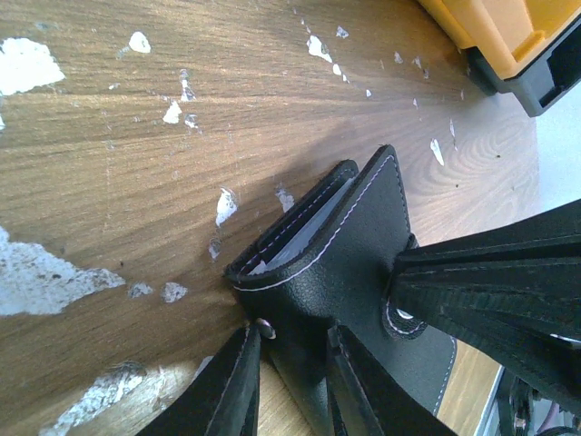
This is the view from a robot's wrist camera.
the card holder at (x=349, y=244) distance to camera: 10.1 cm
the point at (x=359, y=48) distance to camera: 14.6 cm
the point at (x=533, y=340) distance to camera: 11.0 cm
the point at (x=419, y=290) distance to camera: 10.9 cm
